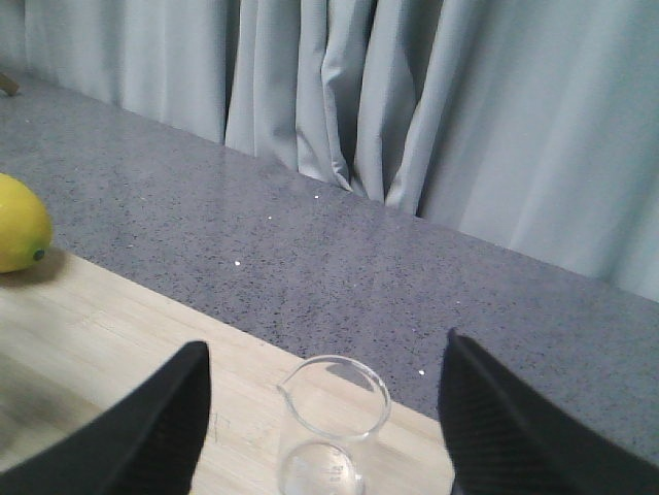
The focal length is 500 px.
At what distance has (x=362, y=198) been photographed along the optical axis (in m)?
0.625

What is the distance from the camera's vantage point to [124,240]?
1.472ft

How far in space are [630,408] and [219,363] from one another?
0.298 meters

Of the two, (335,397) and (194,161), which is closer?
(335,397)

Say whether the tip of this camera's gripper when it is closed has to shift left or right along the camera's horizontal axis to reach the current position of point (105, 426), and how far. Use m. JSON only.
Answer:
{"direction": "left", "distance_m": 0.035}

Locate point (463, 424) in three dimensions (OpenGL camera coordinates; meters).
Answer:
(0.026, -0.037, -0.100)

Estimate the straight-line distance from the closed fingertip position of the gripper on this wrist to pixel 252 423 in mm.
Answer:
182

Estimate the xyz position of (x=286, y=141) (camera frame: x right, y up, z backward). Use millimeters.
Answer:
(-61, 124, -660)

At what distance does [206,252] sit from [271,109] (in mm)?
254

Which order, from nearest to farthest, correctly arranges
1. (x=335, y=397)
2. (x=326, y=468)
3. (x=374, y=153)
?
1. (x=326, y=468)
2. (x=335, y=397)
3. (x=374, y=153)

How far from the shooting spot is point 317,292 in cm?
43.1

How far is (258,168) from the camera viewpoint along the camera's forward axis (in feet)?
2.131

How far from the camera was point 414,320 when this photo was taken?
42.2 centimetres

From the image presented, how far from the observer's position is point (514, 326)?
440mm

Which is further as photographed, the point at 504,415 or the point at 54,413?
the point at 54,413

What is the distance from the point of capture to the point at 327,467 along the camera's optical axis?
261 millimetres

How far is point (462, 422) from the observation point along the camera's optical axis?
101mm

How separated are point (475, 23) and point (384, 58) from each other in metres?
0.097

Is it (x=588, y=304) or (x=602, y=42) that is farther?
(x=588, y=304)

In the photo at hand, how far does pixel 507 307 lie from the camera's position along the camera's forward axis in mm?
463

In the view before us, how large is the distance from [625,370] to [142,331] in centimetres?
37.3

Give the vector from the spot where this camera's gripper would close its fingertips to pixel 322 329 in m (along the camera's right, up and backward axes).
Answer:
(-0.009, -0.040, -0.272)

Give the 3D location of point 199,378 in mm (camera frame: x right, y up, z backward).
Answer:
(-26, -28, -98)

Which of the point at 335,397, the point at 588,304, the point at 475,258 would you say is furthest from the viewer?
the point at 475,258

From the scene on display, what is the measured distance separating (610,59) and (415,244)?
249 millimetres

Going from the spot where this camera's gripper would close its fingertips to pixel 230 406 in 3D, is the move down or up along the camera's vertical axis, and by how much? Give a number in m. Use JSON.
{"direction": "down", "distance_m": 0.064}

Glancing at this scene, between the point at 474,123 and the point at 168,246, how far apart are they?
355 millimetres
